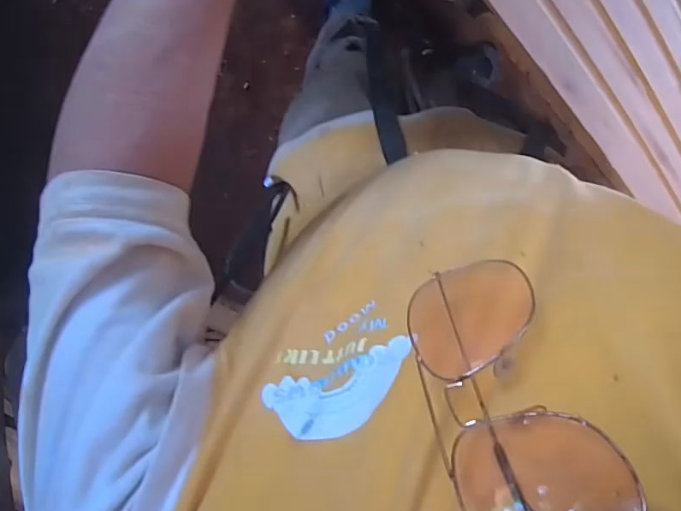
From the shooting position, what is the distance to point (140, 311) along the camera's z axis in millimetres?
245

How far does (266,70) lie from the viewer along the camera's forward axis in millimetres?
1187

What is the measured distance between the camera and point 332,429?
0.640 ft

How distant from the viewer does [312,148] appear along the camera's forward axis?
0.51 m

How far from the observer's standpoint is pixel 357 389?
20.6 centimetres

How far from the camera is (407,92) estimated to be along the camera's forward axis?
64.4 cm
